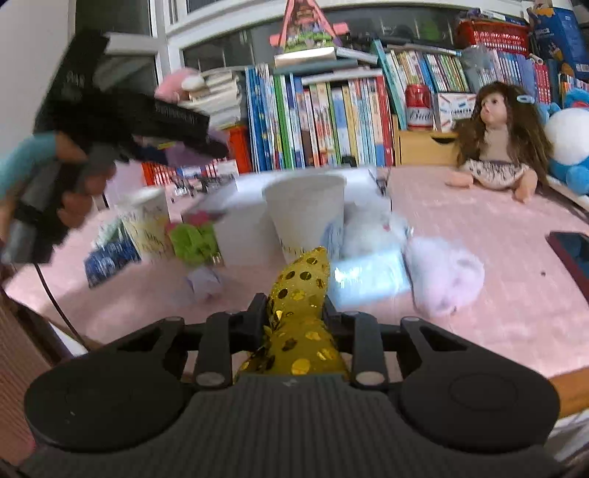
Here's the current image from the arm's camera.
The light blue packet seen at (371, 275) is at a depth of 21.3cm.
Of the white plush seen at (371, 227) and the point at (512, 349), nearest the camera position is the point at (512, 349).
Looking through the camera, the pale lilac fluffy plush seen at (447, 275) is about 17.7cm away.
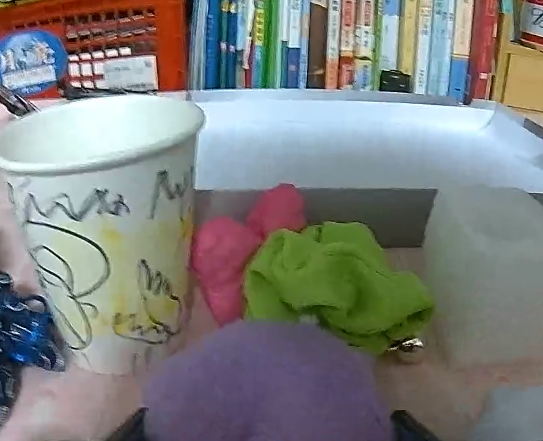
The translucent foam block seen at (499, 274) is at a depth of 16.8cm.
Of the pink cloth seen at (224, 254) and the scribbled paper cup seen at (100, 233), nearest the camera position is the scribbled paper cup.
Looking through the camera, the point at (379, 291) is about 17.0cm away.
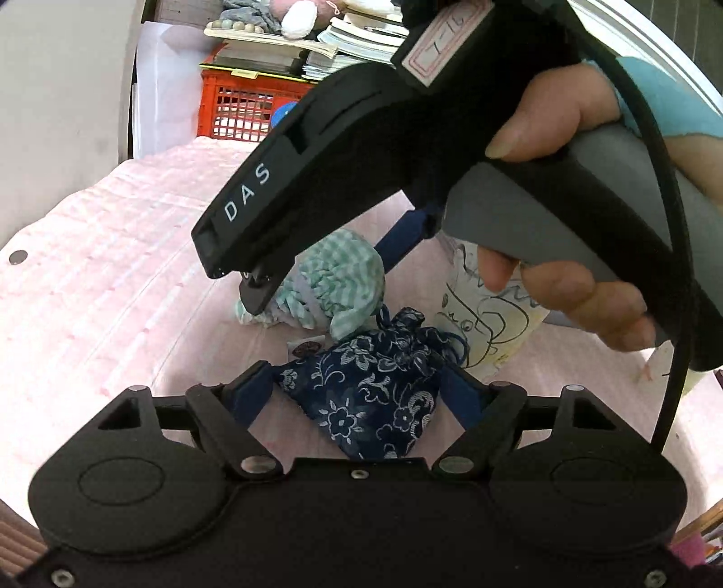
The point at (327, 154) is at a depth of 8.4cm.
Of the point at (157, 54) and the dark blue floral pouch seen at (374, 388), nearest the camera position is the dark blue floral pouch seen at (374, 388).
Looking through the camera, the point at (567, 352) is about 25.3cm away.
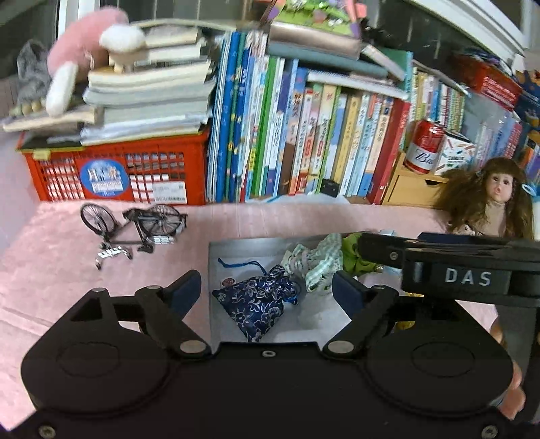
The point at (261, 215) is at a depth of 44.0cm.
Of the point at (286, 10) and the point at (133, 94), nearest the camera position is the point at (133, 94).
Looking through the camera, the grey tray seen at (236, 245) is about 33.9cm away.
